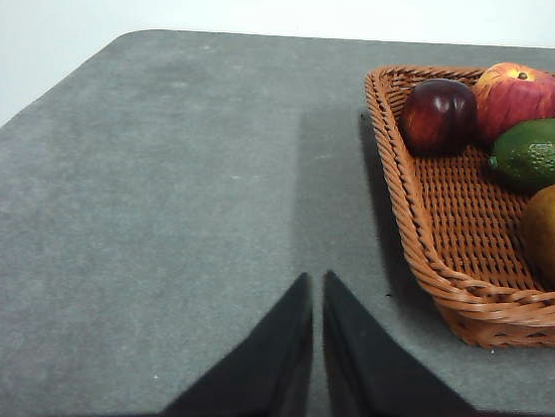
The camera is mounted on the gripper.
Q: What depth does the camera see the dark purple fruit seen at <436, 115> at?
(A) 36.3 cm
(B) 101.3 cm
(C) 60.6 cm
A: A
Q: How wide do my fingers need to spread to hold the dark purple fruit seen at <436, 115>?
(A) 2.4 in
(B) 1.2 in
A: A
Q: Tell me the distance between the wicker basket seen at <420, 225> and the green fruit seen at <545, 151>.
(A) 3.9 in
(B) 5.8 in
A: B
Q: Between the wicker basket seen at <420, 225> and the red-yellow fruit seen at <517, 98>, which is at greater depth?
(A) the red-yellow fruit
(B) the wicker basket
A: A
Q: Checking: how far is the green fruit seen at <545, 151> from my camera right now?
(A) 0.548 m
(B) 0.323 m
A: B
